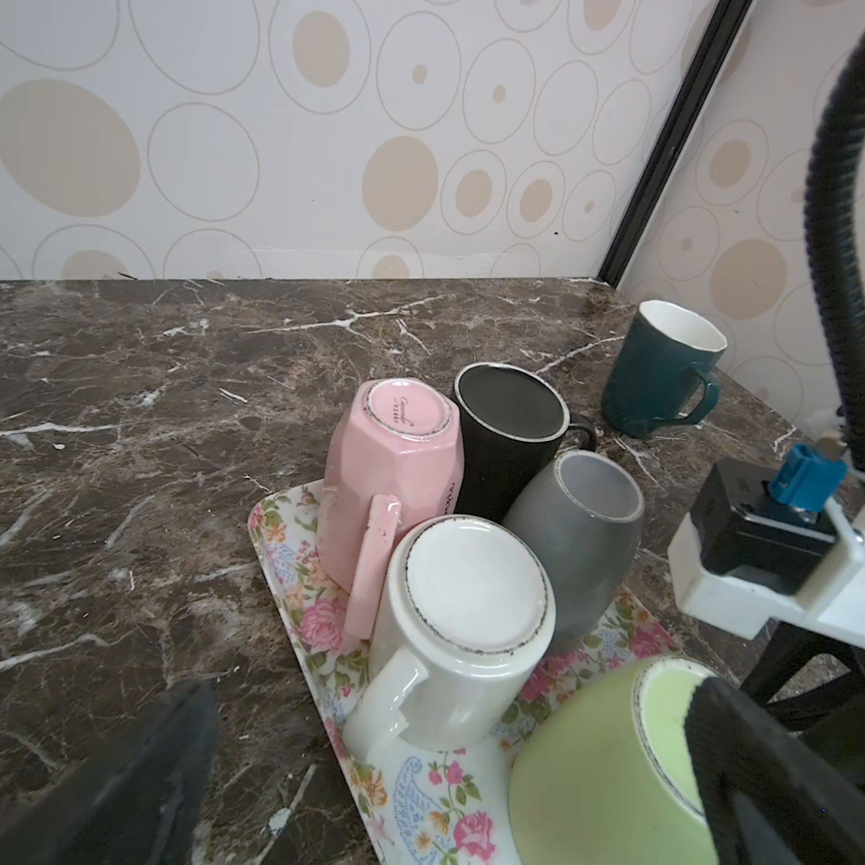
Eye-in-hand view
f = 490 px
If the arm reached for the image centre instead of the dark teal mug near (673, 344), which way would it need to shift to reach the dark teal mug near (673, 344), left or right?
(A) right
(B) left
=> A
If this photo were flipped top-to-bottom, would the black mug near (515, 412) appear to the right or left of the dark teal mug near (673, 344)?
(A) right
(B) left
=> B
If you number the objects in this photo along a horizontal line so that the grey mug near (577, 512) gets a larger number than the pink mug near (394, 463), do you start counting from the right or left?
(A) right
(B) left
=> B
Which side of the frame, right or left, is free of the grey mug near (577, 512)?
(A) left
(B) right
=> A
